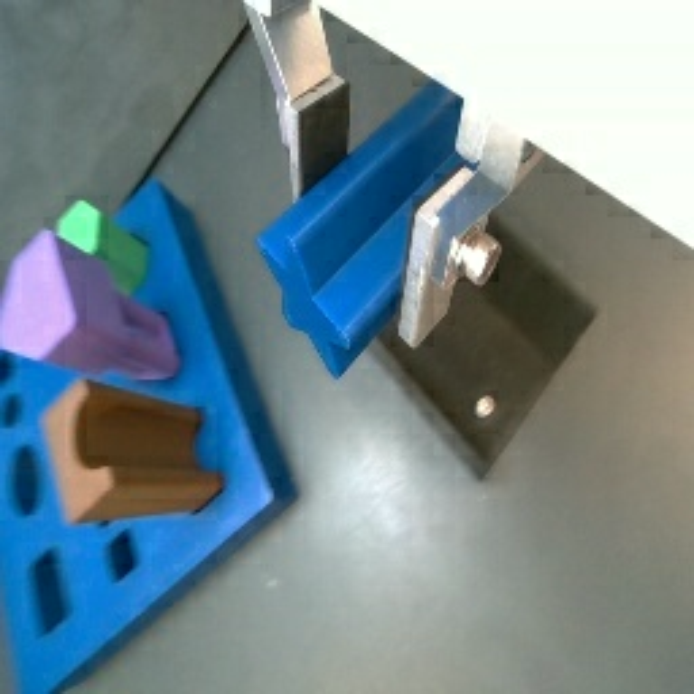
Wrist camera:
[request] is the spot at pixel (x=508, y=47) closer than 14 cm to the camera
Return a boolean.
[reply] true
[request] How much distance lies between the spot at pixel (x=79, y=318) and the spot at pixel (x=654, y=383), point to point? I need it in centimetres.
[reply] 34.7 cm
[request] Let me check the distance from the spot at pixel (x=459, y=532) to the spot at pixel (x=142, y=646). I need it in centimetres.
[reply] 26.4 cm
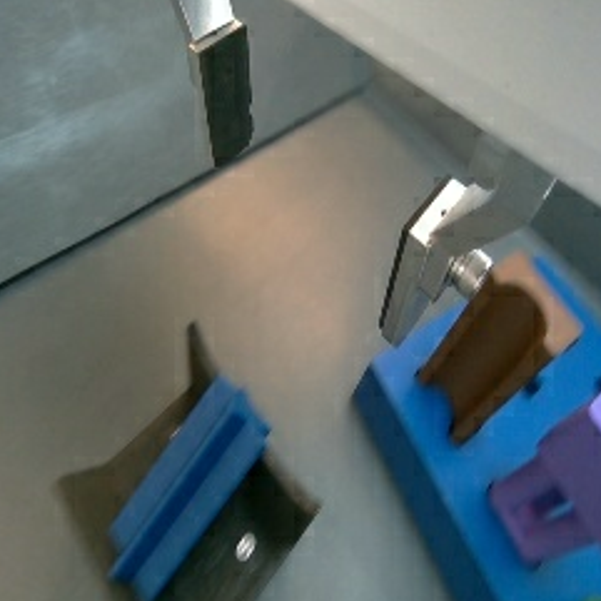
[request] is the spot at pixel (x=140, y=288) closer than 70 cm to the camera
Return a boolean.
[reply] true
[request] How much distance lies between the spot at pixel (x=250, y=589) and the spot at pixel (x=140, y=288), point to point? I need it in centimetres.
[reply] 20.8 cm
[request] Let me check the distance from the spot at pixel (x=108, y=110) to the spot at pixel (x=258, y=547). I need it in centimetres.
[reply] 31.3 cm
